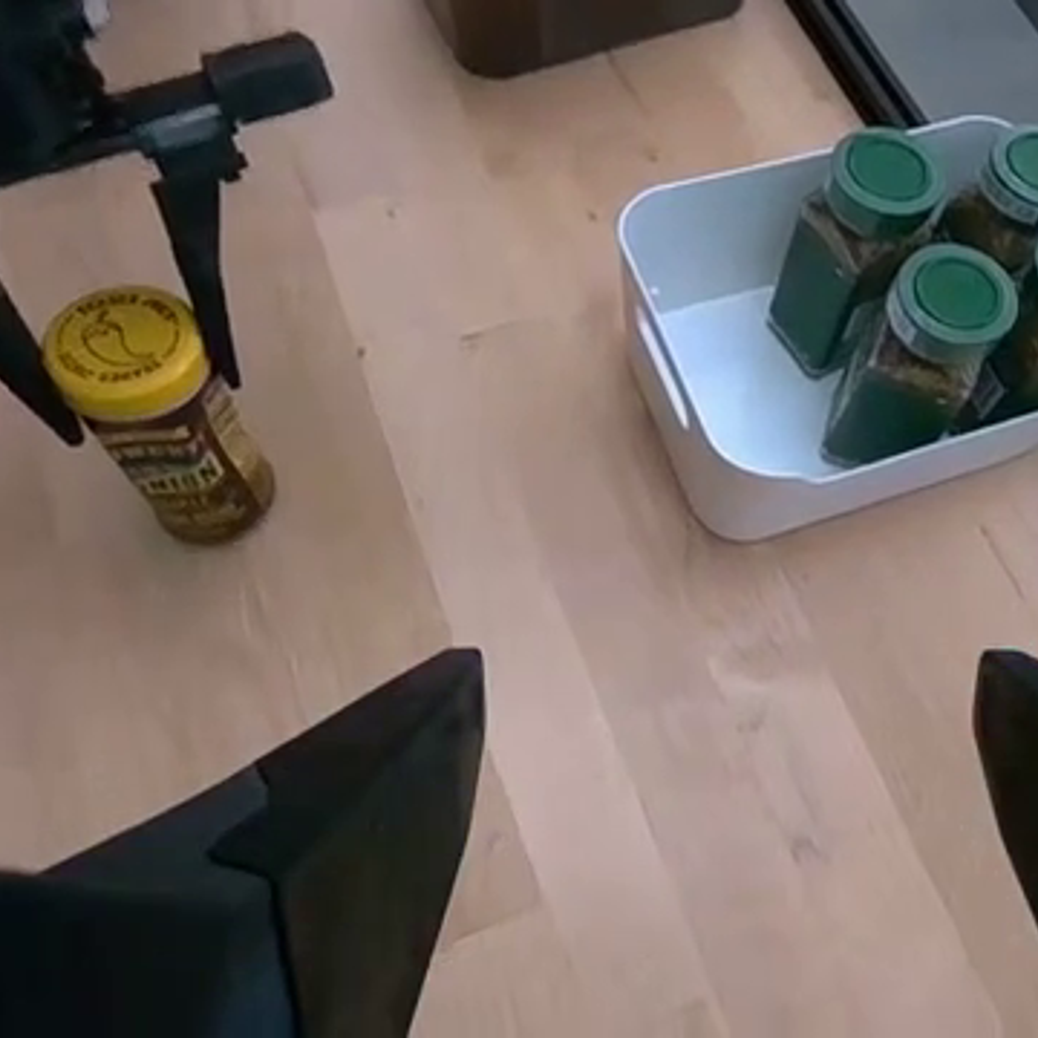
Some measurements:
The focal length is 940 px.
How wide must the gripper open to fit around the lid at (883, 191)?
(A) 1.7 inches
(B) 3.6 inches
(A)
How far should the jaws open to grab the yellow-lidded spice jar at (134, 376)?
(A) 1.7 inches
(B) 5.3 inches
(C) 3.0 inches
(A)
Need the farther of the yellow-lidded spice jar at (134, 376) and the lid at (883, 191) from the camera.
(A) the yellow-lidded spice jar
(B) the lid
(B)
